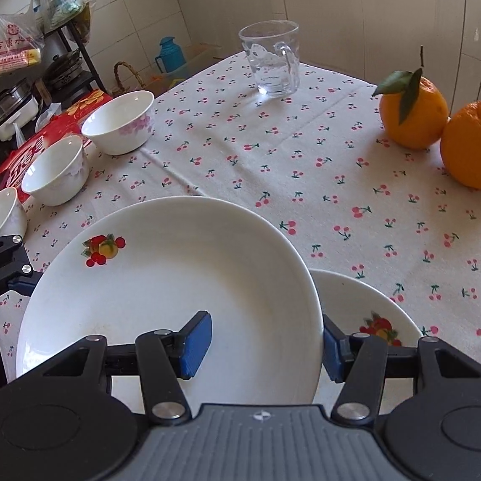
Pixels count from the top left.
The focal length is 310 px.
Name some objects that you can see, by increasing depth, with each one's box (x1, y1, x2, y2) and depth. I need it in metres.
orange fruit: [379, 77, 449, 149]; 0.265 m
clear glass mug: [239, 20, 300, 97]; 0.339 m
white bowl: [82, 90, 155, 156]; 0.342 m
white bowl: [21, 135, 89, 206]; 0.389 m
plastic bag: [35, 103, 61, 133]; 0.932 m
metal pot: [43, 50, 81, 85]; 1.093 m
metal pot: [47, 60, 83, 90]; 1.156 m
blue thermos jug: [155, 36, 186, 73]; 1.453 m

